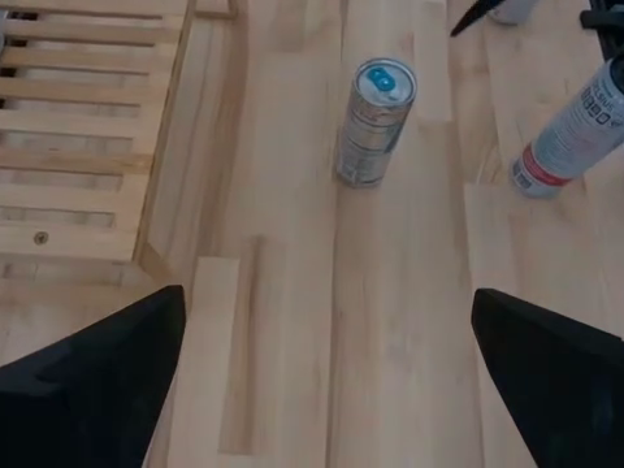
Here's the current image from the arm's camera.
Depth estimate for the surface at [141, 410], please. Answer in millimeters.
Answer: 78 millimeters
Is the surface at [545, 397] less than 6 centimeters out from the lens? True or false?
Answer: false
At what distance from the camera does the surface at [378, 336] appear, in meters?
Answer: 0.40 meters
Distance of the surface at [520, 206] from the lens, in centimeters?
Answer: 46 centimeters
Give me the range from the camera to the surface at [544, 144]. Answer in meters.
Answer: 0.41 meters
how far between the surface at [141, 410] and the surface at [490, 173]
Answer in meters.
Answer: 0.47 meters
